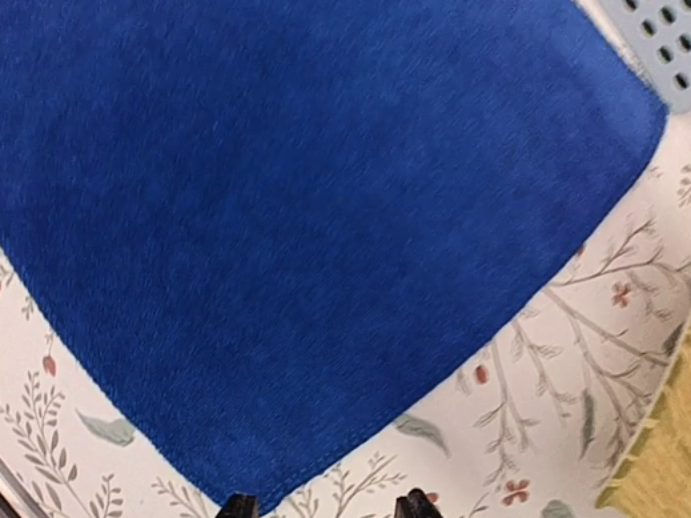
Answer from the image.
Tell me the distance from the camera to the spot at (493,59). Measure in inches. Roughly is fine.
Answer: Depth: 7 in.
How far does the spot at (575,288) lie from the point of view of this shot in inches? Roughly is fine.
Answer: I'd say 7 in.
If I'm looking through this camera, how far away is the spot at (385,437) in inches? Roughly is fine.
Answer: It's roughly 7 in from the lens.
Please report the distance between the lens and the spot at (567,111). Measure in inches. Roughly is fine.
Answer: It's 7 in away.
